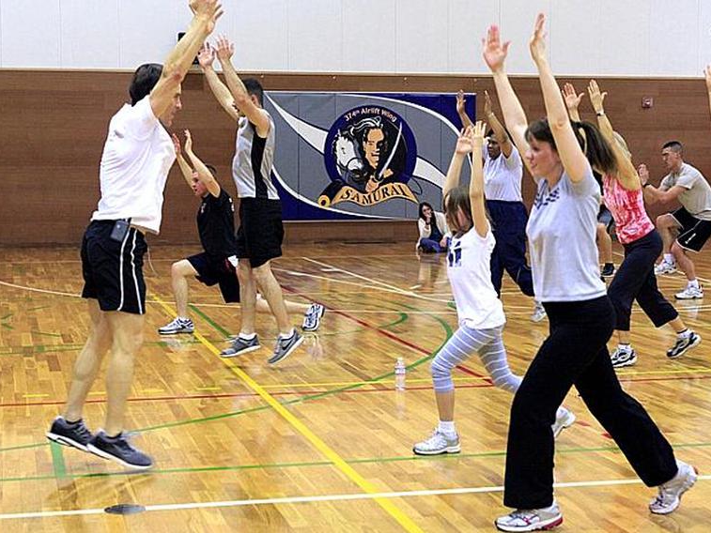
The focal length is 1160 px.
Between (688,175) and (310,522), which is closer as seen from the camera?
(310,522)

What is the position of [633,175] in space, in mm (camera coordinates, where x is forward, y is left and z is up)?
(6046, -1460, 481)

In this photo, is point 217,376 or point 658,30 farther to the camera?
point 658,30

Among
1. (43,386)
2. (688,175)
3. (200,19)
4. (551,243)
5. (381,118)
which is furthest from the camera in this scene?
(381,118)

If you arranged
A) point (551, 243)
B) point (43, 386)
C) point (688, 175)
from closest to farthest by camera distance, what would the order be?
point (551, 243) < point (43, 386) < point (688, 175)

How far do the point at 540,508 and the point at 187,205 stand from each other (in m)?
16.2

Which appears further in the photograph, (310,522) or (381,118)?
(381,118)

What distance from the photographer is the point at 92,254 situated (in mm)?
6075

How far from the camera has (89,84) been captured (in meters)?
20.2

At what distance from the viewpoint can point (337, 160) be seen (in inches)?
838

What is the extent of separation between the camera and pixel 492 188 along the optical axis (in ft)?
38.7

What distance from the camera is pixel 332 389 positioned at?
328 inches

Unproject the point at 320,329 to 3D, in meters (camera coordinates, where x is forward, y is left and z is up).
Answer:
(11.17, 0.33, -0.61)

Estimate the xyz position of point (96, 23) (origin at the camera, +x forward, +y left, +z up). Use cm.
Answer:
(2016, 450, 421)

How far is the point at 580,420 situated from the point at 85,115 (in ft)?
48.6

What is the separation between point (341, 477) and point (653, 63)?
18.5 m

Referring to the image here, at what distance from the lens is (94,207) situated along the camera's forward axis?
20.3 m

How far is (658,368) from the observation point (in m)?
9.15

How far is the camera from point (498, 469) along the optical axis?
6.16 meters

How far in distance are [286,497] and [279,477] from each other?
383 millimetres

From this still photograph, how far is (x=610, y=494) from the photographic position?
5.66 metres

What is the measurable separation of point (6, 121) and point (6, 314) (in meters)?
8.72

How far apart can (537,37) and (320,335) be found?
6115 mm
